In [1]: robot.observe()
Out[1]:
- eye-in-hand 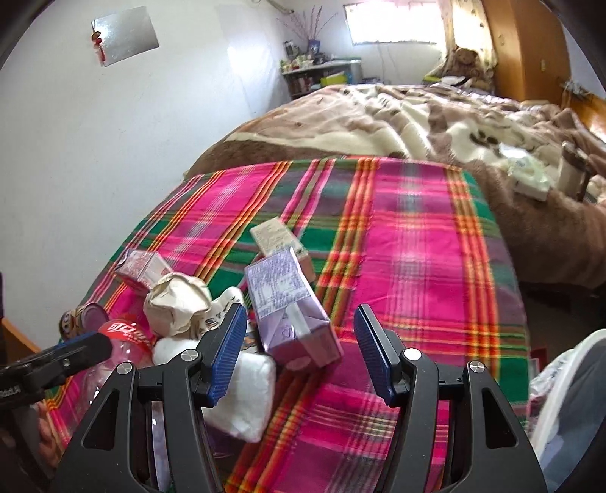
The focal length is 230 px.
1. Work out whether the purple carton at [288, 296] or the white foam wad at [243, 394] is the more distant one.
the purple carton
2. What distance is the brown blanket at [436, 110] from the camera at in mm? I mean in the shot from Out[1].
549 mm
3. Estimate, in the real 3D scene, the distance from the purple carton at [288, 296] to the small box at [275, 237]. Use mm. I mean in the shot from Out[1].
83 mm
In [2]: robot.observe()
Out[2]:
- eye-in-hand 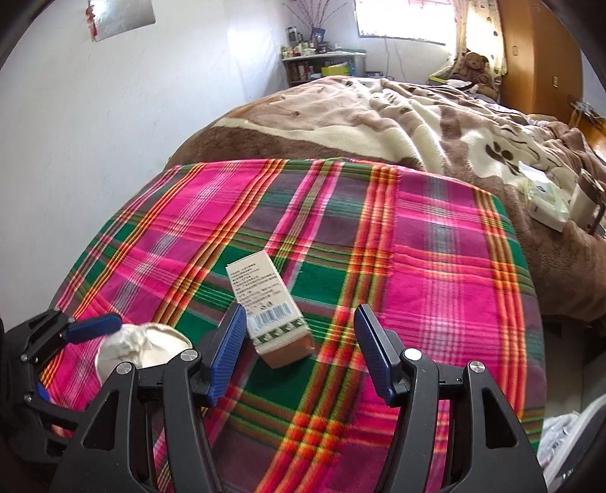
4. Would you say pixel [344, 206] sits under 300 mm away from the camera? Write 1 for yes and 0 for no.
1
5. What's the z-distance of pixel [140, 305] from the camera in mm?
180 mm
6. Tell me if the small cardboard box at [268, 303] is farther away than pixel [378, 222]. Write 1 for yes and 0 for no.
0
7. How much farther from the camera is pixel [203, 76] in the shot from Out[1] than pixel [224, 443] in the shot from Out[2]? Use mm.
1037 mm
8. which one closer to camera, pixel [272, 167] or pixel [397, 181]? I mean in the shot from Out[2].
pixel [397, 181]
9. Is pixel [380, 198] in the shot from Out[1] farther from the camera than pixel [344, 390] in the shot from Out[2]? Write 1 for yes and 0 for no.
1
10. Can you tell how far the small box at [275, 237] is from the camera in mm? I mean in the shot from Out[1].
203 mm
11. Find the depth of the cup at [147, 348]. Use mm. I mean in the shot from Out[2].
112 mm
